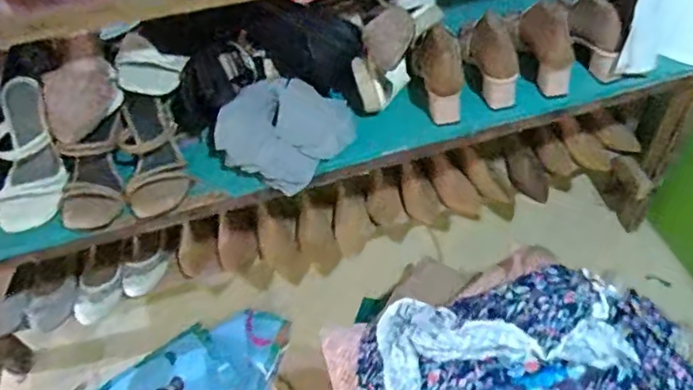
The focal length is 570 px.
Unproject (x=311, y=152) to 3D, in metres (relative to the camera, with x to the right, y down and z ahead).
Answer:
(-0.046, -0.064, 0.894)

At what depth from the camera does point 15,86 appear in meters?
0.936

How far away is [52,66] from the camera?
938mm

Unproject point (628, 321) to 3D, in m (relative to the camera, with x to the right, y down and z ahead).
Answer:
(0.368, 0.165, 0.694)

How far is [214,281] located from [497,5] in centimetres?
94.2

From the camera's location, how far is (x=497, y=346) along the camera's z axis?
0.686 meters

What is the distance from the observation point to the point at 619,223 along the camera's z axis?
1.425m

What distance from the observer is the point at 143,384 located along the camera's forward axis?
1.350 meters

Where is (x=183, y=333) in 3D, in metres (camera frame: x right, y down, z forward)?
(-0.363, 0.321, 1.416)

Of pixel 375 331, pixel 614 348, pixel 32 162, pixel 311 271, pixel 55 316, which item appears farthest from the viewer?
pixel 311 271

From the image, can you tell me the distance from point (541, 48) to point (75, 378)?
1202 millimetres

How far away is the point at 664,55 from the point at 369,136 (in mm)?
518

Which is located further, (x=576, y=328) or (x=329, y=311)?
(x=329, y=311)

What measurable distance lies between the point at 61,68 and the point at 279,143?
33.9 centimetres

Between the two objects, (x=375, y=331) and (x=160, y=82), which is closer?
(x=375, y=331)

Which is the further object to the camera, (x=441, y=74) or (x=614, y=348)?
(x=441, y=74)

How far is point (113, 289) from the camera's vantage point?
124.6 centimetres

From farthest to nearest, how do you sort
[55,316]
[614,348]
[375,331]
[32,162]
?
[55,316] > [32,162] > [375,331] > [614,348]

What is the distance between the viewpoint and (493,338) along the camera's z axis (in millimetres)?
690

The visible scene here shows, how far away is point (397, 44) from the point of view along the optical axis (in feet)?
2.957

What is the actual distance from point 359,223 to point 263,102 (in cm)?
45.5

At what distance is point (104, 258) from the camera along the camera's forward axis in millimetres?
1233

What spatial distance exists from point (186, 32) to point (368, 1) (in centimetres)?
29.5
